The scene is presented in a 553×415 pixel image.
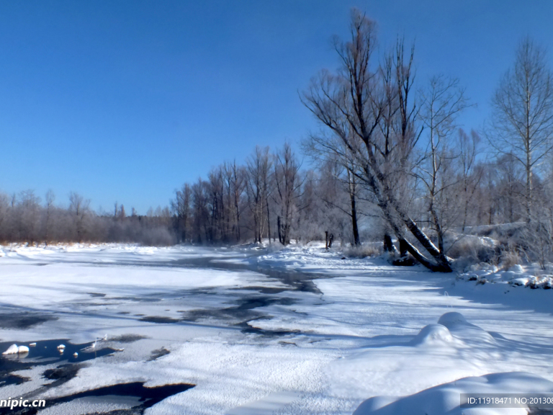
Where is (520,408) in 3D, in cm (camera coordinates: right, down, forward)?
(145, 119, 228)

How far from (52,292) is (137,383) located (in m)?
7.68

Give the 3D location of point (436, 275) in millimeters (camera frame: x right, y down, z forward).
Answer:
(6215, 2649, 14764)

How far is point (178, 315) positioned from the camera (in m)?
7.36

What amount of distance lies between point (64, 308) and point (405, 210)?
507 inches

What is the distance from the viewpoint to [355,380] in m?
3.80

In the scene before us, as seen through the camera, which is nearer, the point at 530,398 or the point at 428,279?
the point at 530,398

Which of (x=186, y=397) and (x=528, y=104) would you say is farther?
(x=528, y=104)

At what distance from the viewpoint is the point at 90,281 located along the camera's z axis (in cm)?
1235

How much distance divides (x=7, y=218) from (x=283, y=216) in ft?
109

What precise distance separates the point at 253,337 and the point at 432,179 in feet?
43.4

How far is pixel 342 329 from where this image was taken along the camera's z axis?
6137 millimetres

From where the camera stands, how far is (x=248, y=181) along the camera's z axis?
5110 cm

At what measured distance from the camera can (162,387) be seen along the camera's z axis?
12.3ft

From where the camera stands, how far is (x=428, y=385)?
3.51m

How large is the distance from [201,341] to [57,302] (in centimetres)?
503

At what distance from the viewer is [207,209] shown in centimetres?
6196

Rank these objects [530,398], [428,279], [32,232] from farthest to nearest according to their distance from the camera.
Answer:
[32,232], [428,279], [530,398]

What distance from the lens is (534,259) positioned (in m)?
12.5

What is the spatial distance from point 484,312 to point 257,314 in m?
4.49

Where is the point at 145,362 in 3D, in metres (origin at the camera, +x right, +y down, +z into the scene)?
(-1.60, 1.89, 4.49)

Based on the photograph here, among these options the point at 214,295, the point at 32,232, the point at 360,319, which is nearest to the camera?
the point at 360,319
